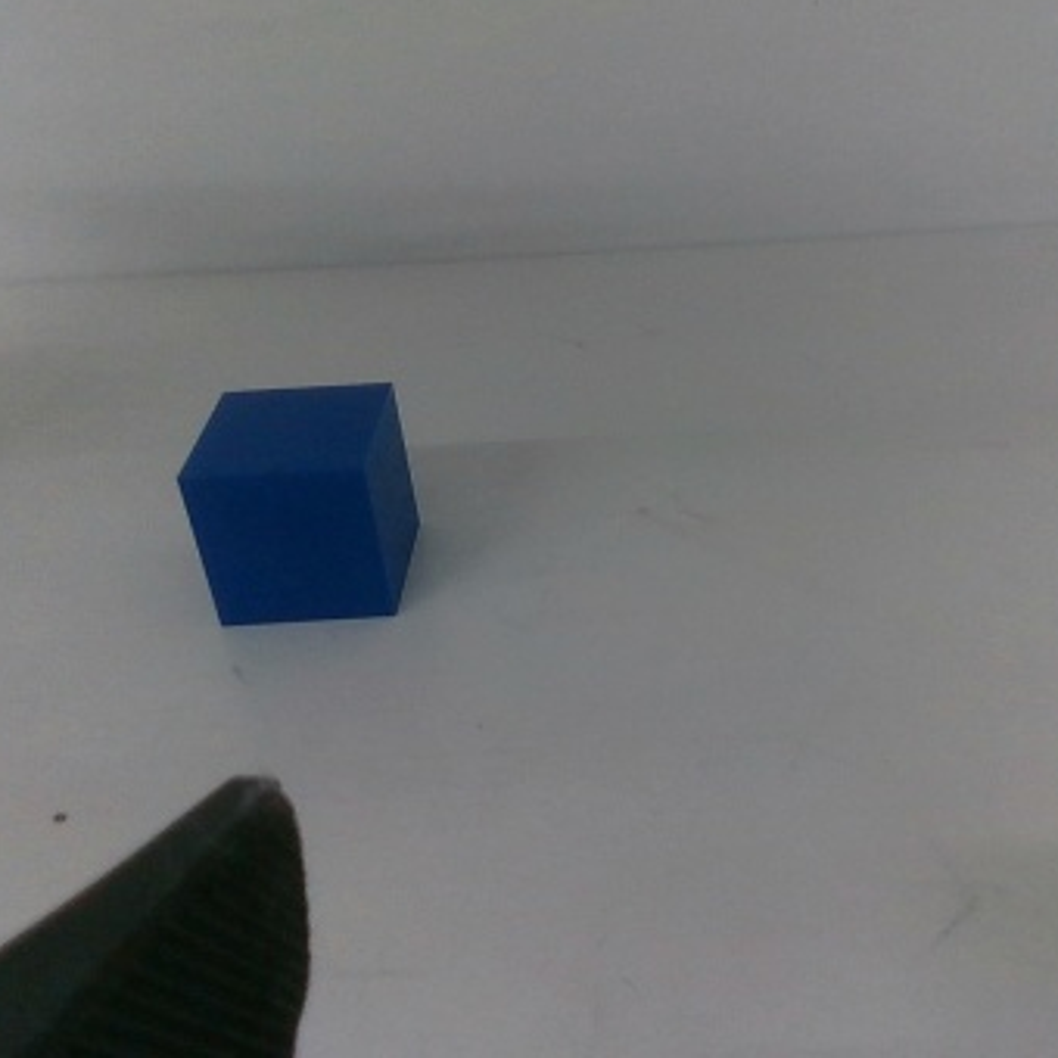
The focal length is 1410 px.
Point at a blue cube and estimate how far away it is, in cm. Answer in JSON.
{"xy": [306, 499], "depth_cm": 38.3}
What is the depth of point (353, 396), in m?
0.410
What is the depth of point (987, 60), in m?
0.605
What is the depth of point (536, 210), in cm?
64.2
